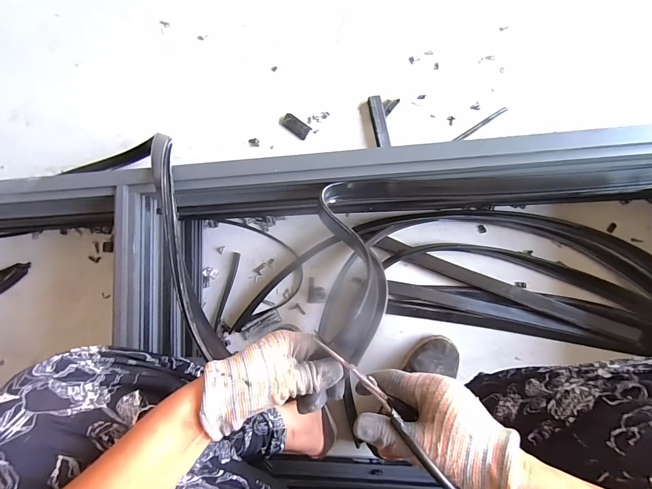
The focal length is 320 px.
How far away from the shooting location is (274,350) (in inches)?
11.01

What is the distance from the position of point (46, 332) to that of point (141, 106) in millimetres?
674

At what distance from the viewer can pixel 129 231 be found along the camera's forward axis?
500 mm

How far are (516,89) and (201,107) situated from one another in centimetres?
74.2

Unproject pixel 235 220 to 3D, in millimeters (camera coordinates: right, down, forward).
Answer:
(-203, -54, 716)

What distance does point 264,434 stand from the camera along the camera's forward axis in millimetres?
459

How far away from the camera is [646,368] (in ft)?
0.985

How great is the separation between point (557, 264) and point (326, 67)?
0.653 m

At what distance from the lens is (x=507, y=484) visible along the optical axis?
0.741ft

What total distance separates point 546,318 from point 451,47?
0.601m

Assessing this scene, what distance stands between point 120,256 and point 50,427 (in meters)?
0.272

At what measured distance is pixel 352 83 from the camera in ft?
2.347

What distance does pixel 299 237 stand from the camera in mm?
704

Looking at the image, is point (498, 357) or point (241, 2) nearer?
point (498, 357)

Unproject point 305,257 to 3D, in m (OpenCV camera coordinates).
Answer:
(-0.045, 0.027, 0.686)

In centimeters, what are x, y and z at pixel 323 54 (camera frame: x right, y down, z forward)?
(-0.6, -44.3, 74.0)

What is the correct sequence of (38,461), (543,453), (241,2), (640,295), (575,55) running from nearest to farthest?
(38,461), (543,453), (640,295), (575,55), (241,2)

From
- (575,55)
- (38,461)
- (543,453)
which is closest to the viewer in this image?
(38,461)

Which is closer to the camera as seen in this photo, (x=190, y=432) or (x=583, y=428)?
(x=190, y=432)

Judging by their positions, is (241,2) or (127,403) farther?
(241,2)

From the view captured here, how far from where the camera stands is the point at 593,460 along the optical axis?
27.5 centimetres

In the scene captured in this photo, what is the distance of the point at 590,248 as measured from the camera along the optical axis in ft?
2.054

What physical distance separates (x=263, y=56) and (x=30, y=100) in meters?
0.690
